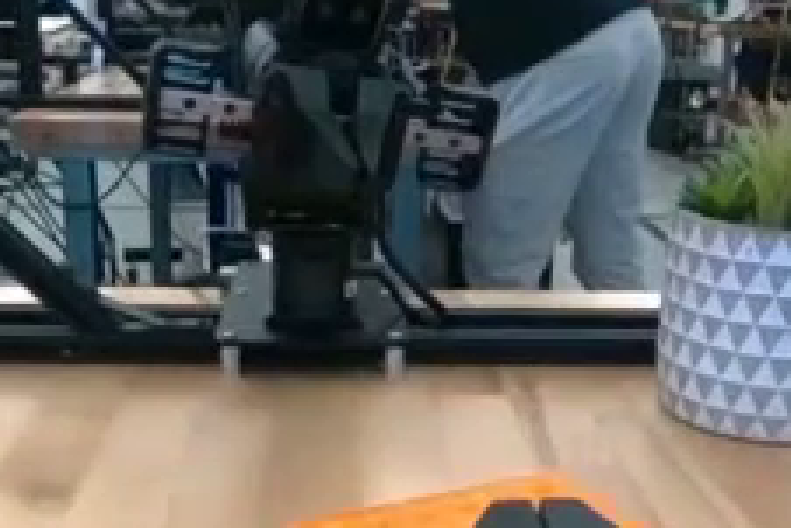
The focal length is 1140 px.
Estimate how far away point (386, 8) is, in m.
0.59
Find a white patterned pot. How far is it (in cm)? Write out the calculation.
Position in the image: (778, 295)
Endpoints: (765, 438), (783, 233)
Size in pixels = sqrt((783 - 765)^2 + (438 - 233)^2) = 206 px
True size ≈ 11.6 cm
Distance from the camera = focal length * true size / size in pixels = 1140 * 11.6 / 206 = 64.2 cm
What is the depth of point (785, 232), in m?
0.60
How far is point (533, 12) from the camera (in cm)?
194.2
